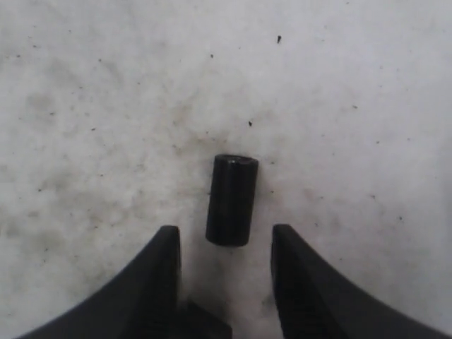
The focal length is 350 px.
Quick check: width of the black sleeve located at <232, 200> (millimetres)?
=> About 17 millimetres across.
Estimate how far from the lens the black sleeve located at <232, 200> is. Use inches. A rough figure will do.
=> I'd estimate 5 inches.
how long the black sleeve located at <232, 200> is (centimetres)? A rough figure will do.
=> Around 4 centimetres, longest side.
